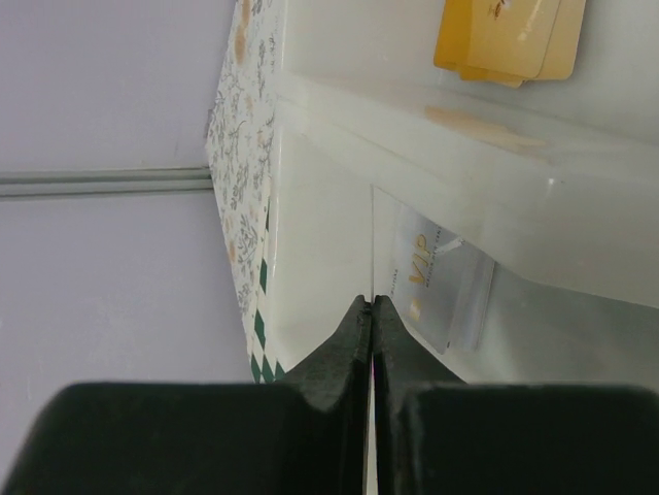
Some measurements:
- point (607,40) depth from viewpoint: 13.1 cm.
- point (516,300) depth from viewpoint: 17.5 cm.
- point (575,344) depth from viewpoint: 15.3 cm.
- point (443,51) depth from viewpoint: 18.5 cm.
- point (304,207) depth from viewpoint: 19.9 cm.
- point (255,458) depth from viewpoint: 3.1 cm.
